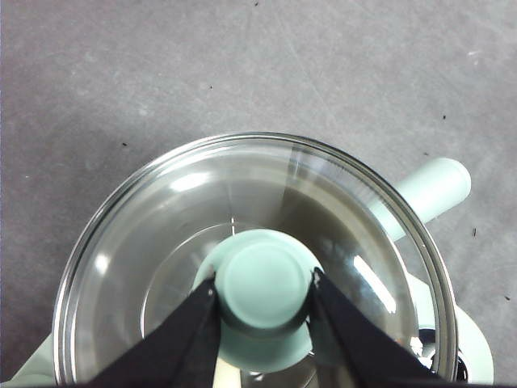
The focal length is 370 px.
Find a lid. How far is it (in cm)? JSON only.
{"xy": [157, 234], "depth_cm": 17.3}
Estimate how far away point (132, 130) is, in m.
0.350
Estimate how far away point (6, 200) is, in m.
0.315
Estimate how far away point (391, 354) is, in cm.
7.4
